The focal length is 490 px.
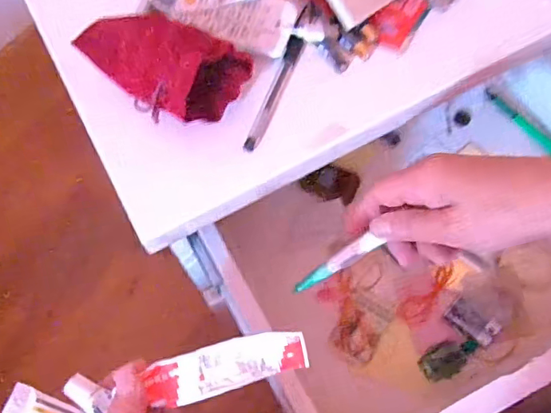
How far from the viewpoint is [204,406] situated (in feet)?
1.975

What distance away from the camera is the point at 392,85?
15.92 inches

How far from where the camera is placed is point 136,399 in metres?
0.259

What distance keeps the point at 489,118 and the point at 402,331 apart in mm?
259

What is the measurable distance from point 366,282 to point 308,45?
227 millimetres

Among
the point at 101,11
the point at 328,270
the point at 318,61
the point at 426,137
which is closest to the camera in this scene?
the point at 328,270

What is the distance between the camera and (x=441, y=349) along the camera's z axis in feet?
1.487

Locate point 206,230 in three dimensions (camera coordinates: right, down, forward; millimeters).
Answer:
(-60, 23, 427)

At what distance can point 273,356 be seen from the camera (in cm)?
28.5

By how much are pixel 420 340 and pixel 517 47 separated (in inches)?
10.31

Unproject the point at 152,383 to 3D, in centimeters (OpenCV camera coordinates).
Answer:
(-7.1, 10.2, 27.0)

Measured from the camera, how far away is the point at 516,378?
12.84 inches

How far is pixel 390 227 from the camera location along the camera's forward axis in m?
0.329

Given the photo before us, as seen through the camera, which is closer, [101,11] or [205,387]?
[205,387]

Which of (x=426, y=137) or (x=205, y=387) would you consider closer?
(x=205, y=387)

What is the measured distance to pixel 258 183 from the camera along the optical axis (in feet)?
1.251

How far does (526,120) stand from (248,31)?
1.070 feet

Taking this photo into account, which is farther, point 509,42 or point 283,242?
point 283,242

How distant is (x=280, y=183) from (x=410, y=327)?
0.652 feet

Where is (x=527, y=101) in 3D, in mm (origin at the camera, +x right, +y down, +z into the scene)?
(268, -108, 553)

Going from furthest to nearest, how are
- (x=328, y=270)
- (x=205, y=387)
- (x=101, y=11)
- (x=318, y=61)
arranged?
(x=101, y=11) > (x=318, y=61) > (x=328, y=270) > (x=205, y=387)

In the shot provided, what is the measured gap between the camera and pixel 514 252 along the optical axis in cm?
48.6

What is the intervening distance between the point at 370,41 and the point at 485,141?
0.684 feet
